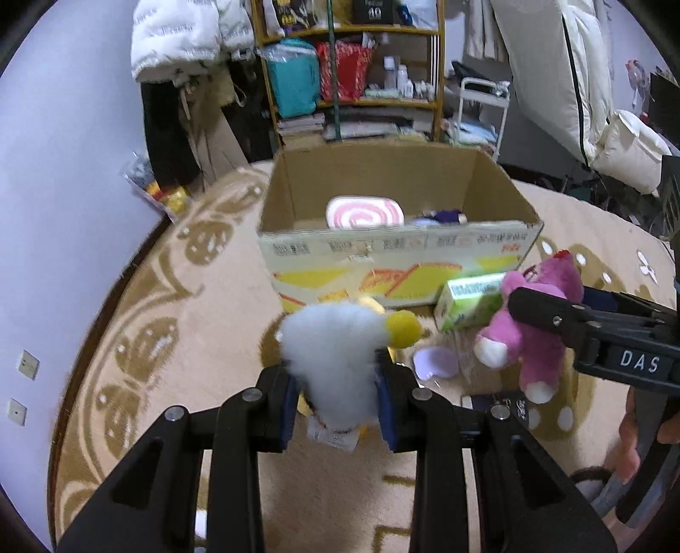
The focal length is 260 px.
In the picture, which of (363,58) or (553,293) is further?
(363,58)

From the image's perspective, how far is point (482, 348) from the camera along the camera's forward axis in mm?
125

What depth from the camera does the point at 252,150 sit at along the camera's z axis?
1032 millimetres

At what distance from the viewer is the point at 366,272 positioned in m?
0.210

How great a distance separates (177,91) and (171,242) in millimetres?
741

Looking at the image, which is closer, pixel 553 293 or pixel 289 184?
pixel 553 293

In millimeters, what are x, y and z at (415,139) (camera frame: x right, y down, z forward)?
(334, -584, 970)

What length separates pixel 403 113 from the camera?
0.926 metres

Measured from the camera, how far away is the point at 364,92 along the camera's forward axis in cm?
86.9

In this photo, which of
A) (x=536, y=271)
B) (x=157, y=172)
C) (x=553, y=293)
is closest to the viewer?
(x=553, y=293)

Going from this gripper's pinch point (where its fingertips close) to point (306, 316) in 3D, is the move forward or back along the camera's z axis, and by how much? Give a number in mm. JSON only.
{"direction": "back", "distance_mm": 25}

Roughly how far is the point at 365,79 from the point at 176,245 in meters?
0.953

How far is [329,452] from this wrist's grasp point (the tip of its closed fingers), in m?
0.121

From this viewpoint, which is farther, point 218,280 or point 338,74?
point 338,74

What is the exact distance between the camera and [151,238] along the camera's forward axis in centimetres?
102.4

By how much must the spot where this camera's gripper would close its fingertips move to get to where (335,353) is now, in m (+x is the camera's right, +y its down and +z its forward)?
(0.000, -0.005, -0.031)

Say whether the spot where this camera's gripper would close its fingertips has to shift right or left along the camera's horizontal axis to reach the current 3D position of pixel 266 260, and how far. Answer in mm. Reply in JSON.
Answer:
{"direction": "left", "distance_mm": 52}

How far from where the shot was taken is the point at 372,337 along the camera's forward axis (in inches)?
4.05

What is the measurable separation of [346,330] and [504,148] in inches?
60.47

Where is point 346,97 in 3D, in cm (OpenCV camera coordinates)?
(4.0, -69.3, 84.1)

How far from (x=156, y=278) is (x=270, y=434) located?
1.207 ft

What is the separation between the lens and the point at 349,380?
0.097 m

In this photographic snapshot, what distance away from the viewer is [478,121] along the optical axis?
840 mm

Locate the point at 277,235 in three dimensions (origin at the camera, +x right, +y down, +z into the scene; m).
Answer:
(-0.040, -0.028, 0.173)

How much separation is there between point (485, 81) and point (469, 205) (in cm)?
70.9

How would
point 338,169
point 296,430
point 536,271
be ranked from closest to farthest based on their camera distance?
point 536,271 < point 296,430 < point 338,169

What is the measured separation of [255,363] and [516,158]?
1.603 m
